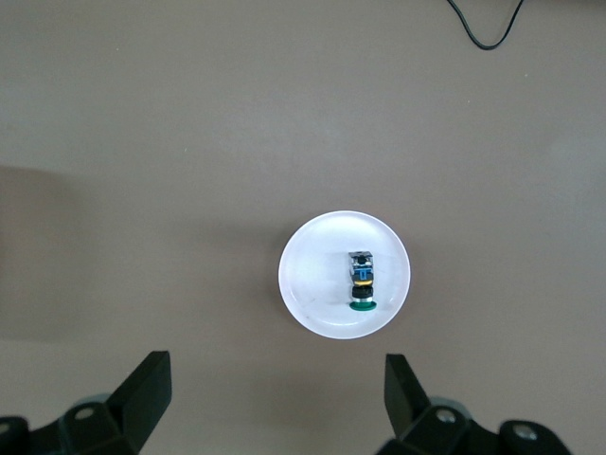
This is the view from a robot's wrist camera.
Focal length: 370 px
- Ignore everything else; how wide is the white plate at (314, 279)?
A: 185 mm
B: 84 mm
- A
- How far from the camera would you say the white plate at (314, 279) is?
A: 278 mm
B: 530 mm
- B
